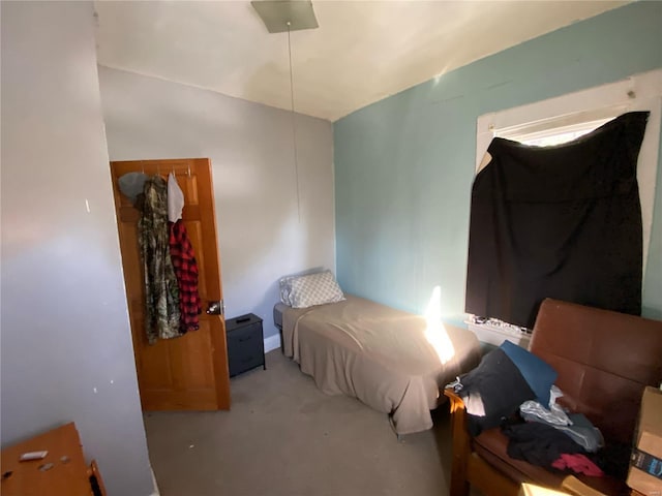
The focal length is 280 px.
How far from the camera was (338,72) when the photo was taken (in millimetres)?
2277

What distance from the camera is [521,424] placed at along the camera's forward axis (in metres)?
1.37

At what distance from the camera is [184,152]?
2467 mm

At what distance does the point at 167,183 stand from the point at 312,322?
163cm

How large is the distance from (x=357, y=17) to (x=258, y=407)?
280cm

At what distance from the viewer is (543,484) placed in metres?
1.14

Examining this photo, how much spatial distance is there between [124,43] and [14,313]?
1.76 metres

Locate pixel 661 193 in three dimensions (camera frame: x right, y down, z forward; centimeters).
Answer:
(179, -29, 152)

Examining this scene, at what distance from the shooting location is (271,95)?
2.68 meters

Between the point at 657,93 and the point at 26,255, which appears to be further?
the point at 657,93

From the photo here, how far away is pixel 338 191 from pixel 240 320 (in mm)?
1884

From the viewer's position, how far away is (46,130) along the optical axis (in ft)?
3.50

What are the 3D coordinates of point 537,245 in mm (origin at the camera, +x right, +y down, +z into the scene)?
(1427, -18, 1935)

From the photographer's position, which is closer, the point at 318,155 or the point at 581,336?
the point at 581,336

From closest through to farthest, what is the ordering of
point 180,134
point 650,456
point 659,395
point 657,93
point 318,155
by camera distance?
point 650,456, point 659,395, point 657,93, point 180,134, point 318,155

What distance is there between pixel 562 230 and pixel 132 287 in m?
2.99

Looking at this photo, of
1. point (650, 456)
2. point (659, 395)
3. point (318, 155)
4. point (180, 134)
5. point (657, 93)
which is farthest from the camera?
point (318, 155)

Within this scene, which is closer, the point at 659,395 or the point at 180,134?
the point at 659,395

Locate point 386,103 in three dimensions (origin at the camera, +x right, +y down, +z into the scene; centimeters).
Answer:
(56, -145, 282)

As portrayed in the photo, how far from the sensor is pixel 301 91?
261cm

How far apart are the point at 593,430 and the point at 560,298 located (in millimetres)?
812

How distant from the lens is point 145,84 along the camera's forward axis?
2.22 meters

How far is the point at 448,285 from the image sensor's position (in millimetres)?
2512
